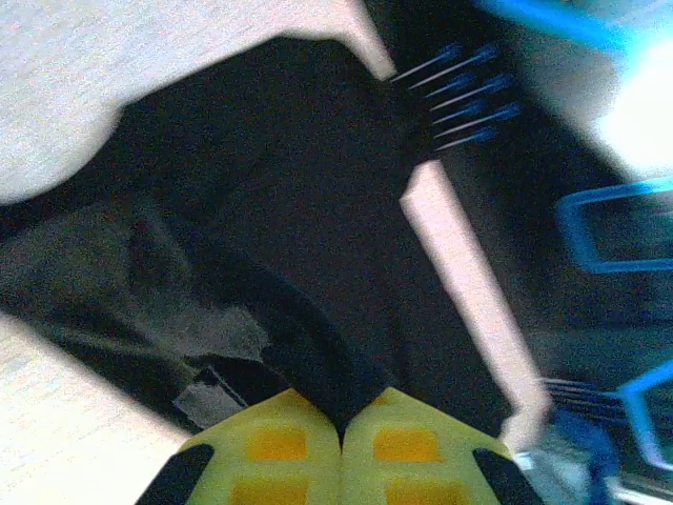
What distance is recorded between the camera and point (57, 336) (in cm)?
27.1

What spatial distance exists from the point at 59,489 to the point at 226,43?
0.38 meters

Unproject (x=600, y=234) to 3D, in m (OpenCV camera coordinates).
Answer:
(0.342, -0.023, 0.524)

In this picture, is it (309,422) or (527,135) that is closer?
(309,422)

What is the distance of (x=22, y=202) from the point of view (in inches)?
10.59

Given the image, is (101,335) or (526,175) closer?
(101,335)

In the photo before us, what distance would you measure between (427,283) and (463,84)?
0.843 ft

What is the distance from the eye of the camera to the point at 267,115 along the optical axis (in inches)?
15.96

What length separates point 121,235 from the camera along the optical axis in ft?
0.95

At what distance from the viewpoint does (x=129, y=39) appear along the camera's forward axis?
32.3 cm

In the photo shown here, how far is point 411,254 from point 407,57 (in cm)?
24.9

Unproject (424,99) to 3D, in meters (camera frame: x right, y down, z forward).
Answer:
(0.115, -0.200, 0.536)

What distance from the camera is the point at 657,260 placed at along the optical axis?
0.51m

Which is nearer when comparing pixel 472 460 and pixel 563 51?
pixel 472 460

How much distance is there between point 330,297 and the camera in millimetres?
442

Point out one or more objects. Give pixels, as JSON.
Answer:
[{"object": "black cloth", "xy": [315, 358]}]

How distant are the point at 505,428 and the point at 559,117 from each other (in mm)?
500

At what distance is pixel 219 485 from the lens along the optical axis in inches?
2.21
